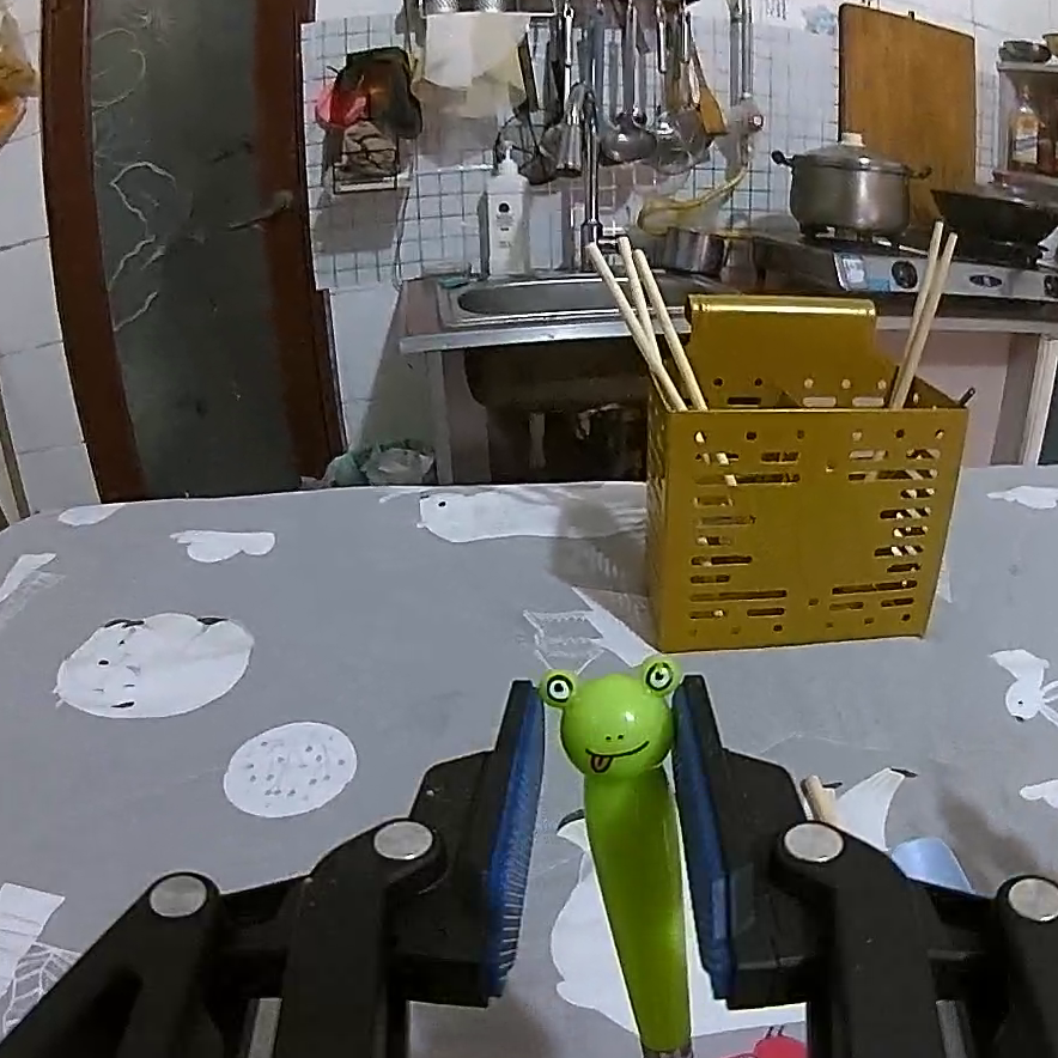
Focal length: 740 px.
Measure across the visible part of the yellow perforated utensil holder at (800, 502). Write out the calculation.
Real size ≈ 18.1 cm
Opposite edges: (807, 298), (807, 643)
Size in the image = 643 − 298 = 345 px
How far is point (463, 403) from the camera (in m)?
1.110
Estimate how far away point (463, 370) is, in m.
1.092
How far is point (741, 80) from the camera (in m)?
1.415
